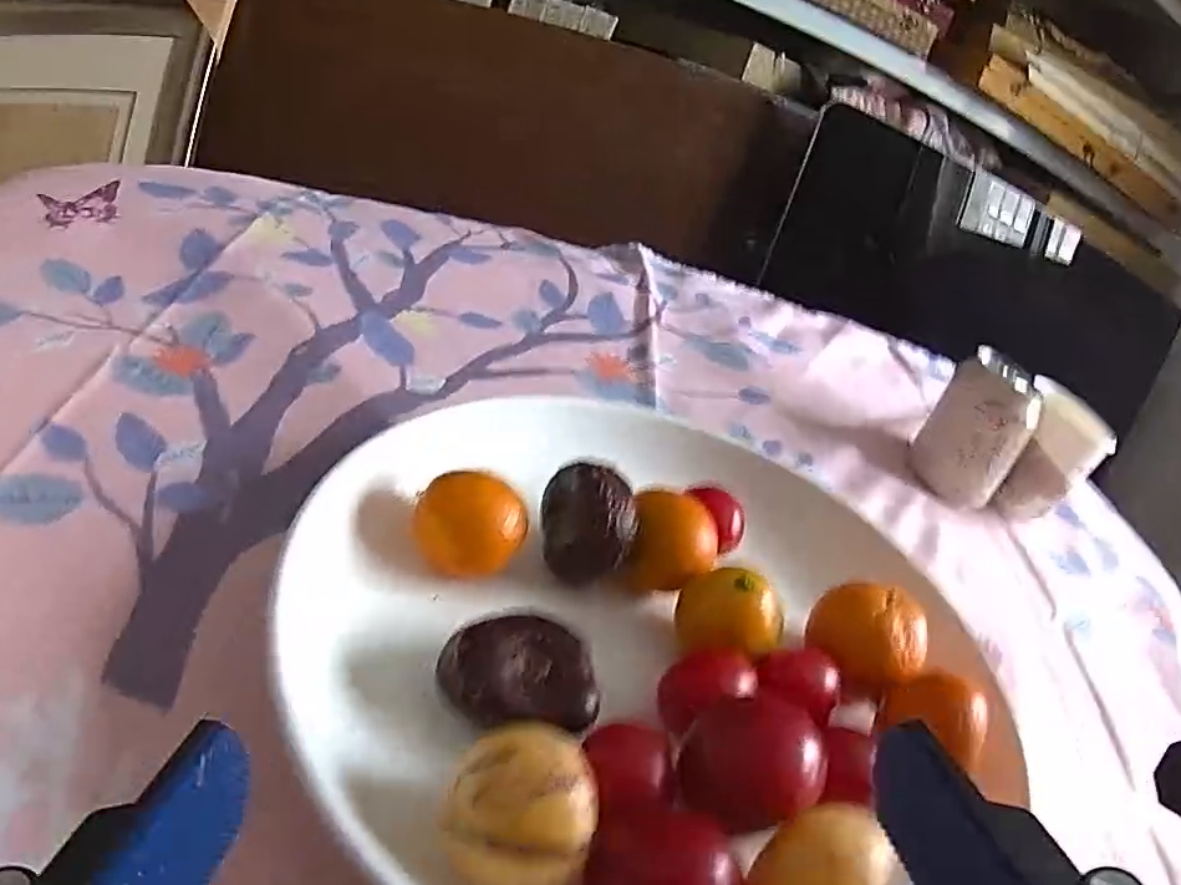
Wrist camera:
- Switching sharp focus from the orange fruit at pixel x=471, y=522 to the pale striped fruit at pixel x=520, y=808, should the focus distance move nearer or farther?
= nearer
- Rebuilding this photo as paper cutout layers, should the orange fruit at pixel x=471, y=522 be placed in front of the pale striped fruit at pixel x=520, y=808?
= no
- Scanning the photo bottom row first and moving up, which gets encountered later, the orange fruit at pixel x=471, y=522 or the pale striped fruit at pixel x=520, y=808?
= the orange fruit
